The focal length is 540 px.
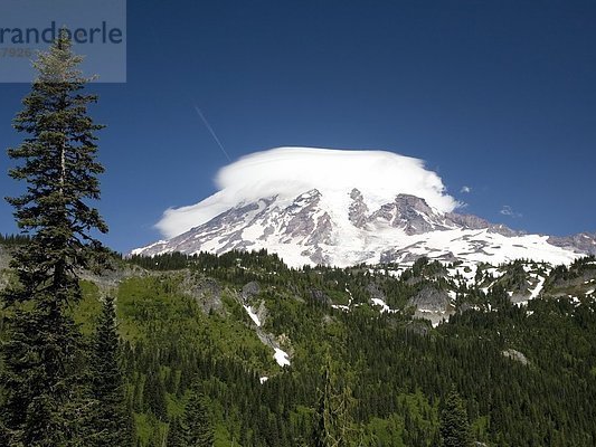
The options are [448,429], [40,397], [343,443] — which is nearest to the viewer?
[40,397]

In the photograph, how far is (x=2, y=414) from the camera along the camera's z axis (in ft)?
80.2

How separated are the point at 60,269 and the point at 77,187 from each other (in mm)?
4057

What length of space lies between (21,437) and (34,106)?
1528cm

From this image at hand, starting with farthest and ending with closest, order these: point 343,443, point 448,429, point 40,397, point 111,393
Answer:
point 448,429 → point 111,393 → point 343,443 → point 40,397

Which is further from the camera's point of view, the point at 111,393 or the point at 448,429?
the point at 448,429

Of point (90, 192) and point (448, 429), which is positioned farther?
point (448, 429)

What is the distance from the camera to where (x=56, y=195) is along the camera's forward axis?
25.2m

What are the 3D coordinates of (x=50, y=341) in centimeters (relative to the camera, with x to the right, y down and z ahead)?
(-1103, 527, 2413)

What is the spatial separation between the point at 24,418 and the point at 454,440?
66762 mm

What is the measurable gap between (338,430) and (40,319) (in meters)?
16.7

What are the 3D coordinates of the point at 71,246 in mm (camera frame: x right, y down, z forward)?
(-10845, 1096, 25837)

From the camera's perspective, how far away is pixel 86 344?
25.6 meters

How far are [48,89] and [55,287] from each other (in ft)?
31.8

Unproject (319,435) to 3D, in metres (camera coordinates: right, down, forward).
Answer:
(1.20, 11.95, 30.64)

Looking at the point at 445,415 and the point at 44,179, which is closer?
the point at 44,179

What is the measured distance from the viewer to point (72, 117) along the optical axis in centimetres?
2637

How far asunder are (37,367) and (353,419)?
17.3 metres

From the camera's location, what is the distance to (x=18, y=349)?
2423cm

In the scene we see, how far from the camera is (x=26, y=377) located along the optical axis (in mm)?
23671

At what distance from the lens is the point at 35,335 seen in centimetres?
2436

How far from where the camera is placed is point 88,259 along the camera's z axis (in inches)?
1043

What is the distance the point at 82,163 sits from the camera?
26403mm
